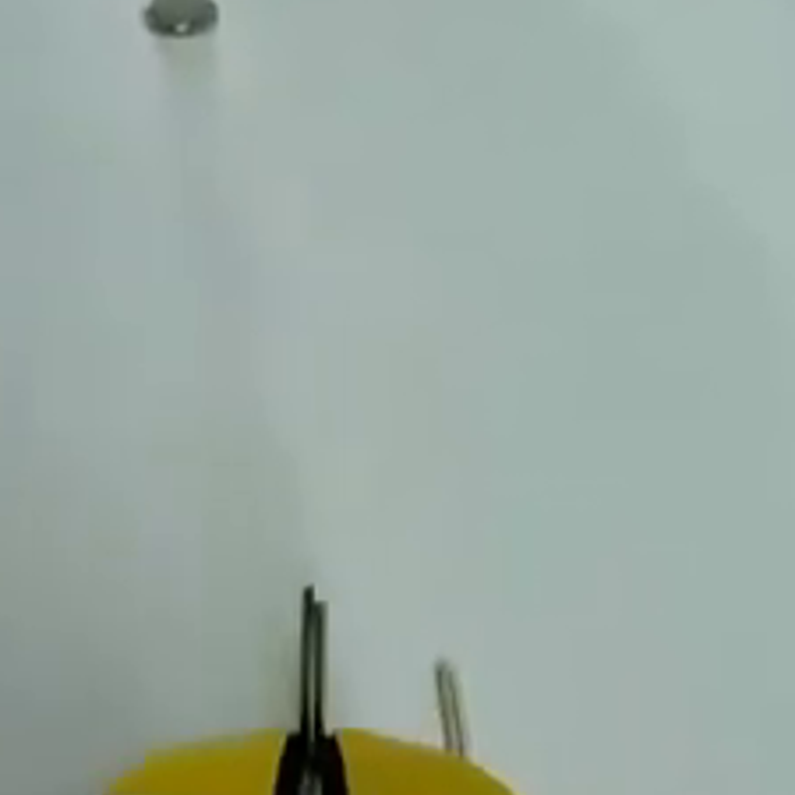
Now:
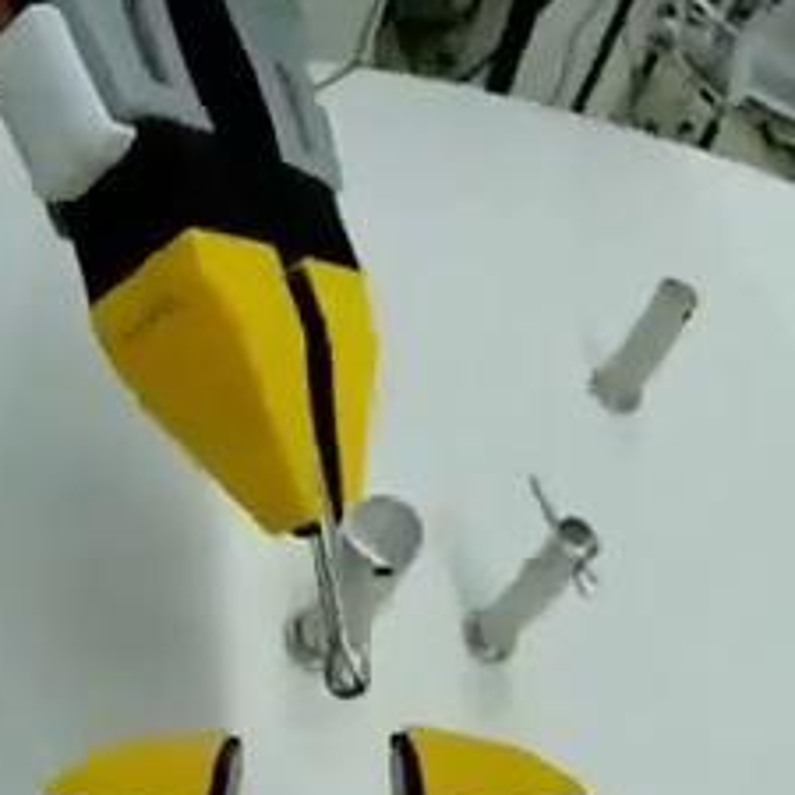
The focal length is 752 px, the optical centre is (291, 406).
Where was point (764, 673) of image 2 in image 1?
[352, 333]
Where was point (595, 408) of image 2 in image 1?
[142, 36]
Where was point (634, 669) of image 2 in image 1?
[93, 337]
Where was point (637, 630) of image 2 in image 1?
[113, 285]
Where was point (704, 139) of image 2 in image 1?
out of view
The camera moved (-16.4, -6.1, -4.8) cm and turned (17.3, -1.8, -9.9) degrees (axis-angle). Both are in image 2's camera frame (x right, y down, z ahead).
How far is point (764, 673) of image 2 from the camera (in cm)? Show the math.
In image 1: (352, 333)
Lens distortion: too large to triangulate
Depth by eye ≈ 23.7 cm
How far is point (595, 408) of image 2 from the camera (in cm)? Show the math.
In image 1: (142, 36)
Lens distortion: too large to triangulate
Depth by eye ≈ 31.8 cm
